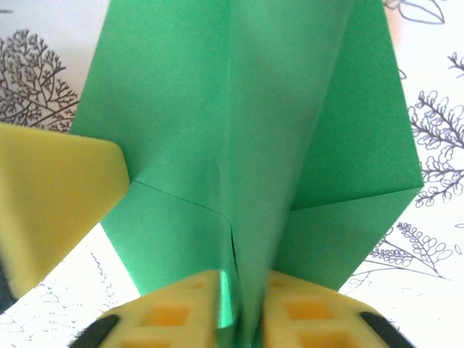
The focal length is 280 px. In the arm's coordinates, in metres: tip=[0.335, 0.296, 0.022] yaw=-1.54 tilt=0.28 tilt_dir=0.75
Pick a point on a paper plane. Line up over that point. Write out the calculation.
Paper plane: pixel (246, 109)
Going straight down, the gripper lands at: (237, 281)
Offset right in the picture ≈ 0.003 m
Offset up in the picture ≈ 0.055 m
Picture right, in the arm's axes = (cos(yaw), sin(yaw)) = (cos(-1.54), sin(-1.54)) = (0.031, -1.000)
Picture up, in the arm's axes = (-sin(yaw), cos(yaw)) = (1.000, 0.031)
Move = offset right × picture right + offset up × picture up = 0.003 × (0.031, -1.000) + 0.055 × (1.000, 0.031) = (0.055, -0.001) m
New position = tip + move = (0.335, 0.296) + (0.055, -0.001) = (0.390, 0.295) m
Distance to move = √(0.055² + (-0.001)²) = 0.055 m
Lined up to begin with (within 0.02 m)? 0.055 ≥ 0.02, so no
